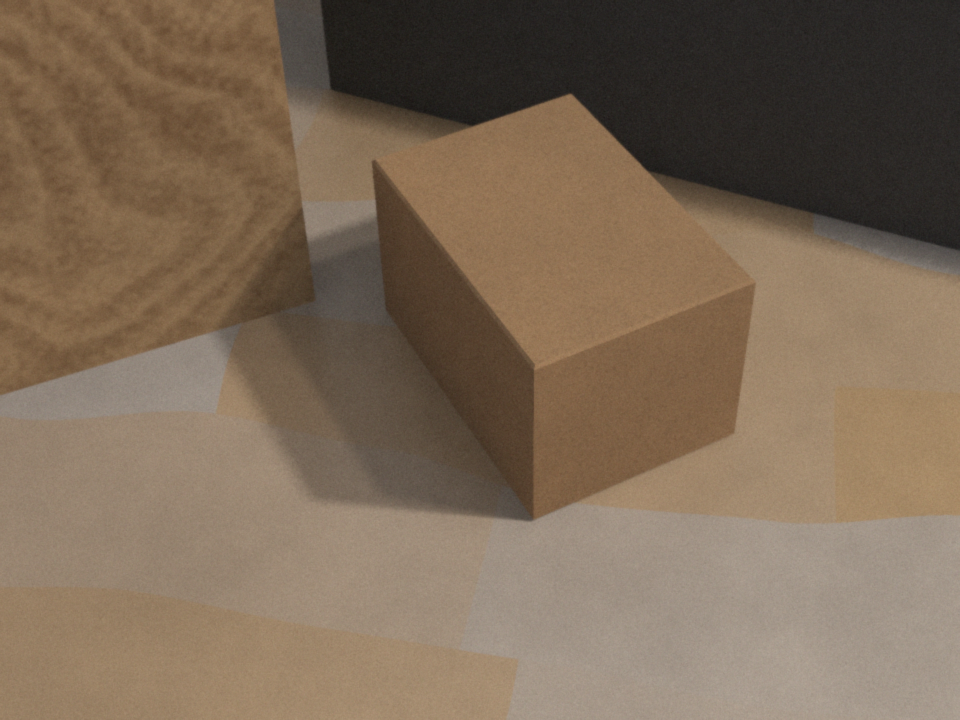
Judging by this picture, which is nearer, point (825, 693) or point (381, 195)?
point (825, 693)

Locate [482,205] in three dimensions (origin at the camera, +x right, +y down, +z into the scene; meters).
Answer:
(0.001, -0.041, 0.400)

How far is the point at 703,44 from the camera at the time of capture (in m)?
0.46

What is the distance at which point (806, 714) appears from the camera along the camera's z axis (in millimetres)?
356

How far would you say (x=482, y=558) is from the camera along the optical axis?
391mm

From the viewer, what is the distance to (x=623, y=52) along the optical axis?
1.554 ft

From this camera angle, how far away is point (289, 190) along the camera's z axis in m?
0.43

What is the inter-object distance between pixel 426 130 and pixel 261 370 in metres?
0.12

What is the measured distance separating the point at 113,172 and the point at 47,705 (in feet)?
0.46

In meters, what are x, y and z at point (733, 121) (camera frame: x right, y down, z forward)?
(0.080, -0.075, 0.473)

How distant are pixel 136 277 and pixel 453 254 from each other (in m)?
0.10

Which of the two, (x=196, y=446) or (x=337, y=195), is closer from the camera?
(x=196, y=446)

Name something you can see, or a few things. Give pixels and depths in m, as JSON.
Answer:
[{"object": "box", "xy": [561, 300], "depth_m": 0.373}]

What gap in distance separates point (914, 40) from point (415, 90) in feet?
0.57

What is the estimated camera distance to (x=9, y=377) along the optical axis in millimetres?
433

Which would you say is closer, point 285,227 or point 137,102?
point 137,102

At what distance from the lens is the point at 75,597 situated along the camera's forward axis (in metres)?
0.39

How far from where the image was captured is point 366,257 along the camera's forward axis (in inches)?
18.68
